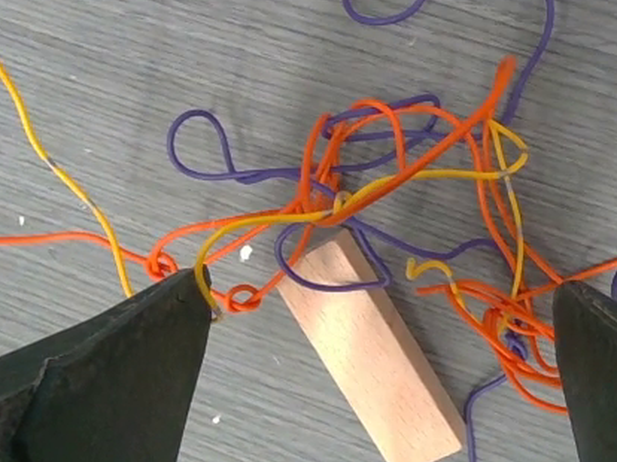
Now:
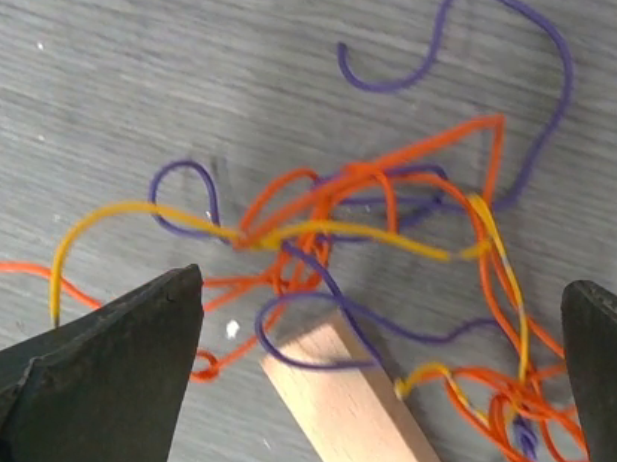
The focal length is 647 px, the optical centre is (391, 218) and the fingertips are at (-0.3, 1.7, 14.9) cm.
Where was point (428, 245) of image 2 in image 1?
[428, 172]
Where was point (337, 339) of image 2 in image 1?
[346, 262]
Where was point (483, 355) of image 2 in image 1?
[479, 274]
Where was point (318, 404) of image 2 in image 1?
[327, 322]
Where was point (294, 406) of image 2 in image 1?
[305, 323]
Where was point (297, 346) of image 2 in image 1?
[310, 268]
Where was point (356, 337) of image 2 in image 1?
[364, 258]
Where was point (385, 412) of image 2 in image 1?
[388, 329]
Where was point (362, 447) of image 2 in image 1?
[366, 361]
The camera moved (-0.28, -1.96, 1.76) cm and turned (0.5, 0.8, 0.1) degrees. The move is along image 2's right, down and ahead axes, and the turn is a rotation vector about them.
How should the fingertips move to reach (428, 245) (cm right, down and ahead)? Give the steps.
Same point in image 1: (428, 172)
Lens distortion: small
With the camera's turn undone = (428, 172) rotated by (-0.5, -0.8, -0.1) degrees = (419, 178)
Shift in y = 178 − 245 = -67 px
Pixels from centre = 178 − 218 = -40 px
Depth = (focal length × move down − pixels from centre × move ahead) ÷ shift = (647 × (-1.96) − (-40) × 1.76) ÷ (-67) = (-1268.12 − (-70.4)) ÷ (-67) = -1197.72 ÷ (-67) = 17.9 cm
Right of the camera = (x − centre x) × depth ÷ focal length = (428 − 391) × 17.9 ÷ 647 = 1.0 cm
Down from the camera = (y − centre y) × depth ÷ focal length = (245 − 218) × 17.9 ÷ 647 = 0.7 cm
Offset = (right, down, depth) − fingertips = (1.0, 0.7, 17.9) − (-0.3, 1.7, 14.9) = (1.3, -1.0, 3.0) cm
Between the fingers? no
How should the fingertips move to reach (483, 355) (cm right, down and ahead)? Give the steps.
Same point in image 1: (479, 274)
Lens distortion: small
With the camera's turn undone = (479, 274) rotated by (-0.5, -0.8, -0.1) degrees = (470, 279)
Shift in y = 279 − 355 = -76 px
Pixels from centre = 279 − 218 = 61 px
Depth = (focal length × move down − pixels from centre × move ahead) ÷ shift = (647 × (-1.96) − 61 × 1.76) ÷ (-76) = (-1268.12 − 107.36) ÷ (-76) = -1375.48 ÷ (-76) = 18.1 cm
Right of the camera = (x − centre x) × depth ÷ focal length = (483 − 391) × 18.1 ÷ 647 = 2.6 cm
Down from the camera = (y − centre y) × depth ÷ focal length = (355 − 218) × 18.1 ÷ 647 = 3.8 cm
Offset = (right, down, depth) − fingertips = (2.6, 3.8, 18.1) − (-0.3, 1.7, 14.9) = (2.9, 2.1, 3.2) cm
Between the fingers? no
